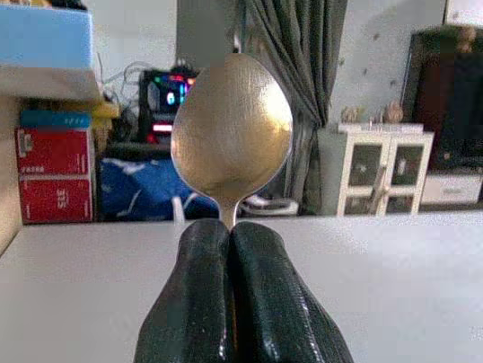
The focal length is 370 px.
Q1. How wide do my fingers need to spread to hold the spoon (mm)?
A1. Around 42 mm

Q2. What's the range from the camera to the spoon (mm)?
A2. Around 128 mm

